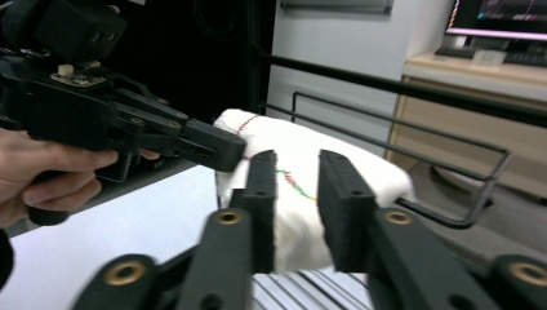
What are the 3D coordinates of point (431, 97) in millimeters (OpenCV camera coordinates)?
(513, -185, 903)

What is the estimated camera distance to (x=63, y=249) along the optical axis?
1.440 feet

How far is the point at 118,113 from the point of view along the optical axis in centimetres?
15.4

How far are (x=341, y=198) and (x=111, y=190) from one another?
1.80 m

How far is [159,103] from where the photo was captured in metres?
0.19

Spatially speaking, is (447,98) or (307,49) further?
(307,49)

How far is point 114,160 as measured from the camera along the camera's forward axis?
0.563 feet

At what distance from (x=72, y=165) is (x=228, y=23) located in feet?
4.95

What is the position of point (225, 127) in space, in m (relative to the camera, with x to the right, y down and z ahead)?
(-0.036, -0.021, 0.211)

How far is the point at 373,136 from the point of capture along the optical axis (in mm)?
1425

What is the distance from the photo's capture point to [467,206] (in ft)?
4.92

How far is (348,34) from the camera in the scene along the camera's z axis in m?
1.35

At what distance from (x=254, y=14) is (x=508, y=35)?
3.849 ft

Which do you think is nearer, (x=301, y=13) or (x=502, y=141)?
(x=502, y=141)

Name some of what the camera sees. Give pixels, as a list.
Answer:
- cloth (303,194)

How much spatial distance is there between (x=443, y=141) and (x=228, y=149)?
4.388ft

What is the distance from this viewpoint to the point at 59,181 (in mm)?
182

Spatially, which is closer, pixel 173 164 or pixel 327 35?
pixel 327 35
